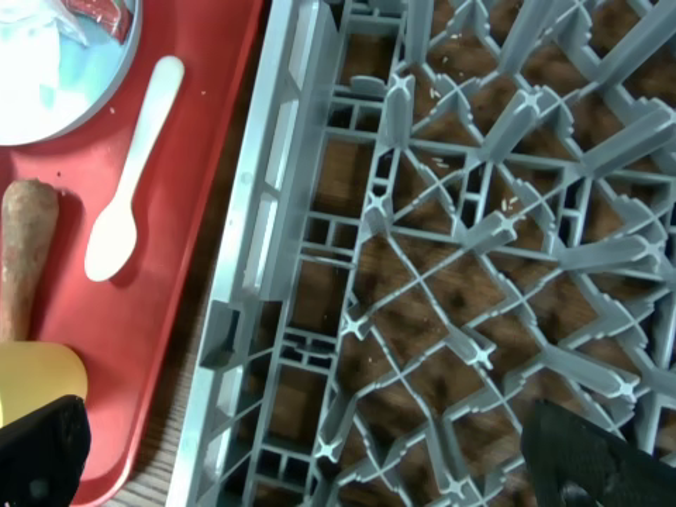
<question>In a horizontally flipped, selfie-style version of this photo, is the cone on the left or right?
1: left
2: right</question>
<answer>2</answer>
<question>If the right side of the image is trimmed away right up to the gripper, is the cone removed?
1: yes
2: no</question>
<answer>2</answer>
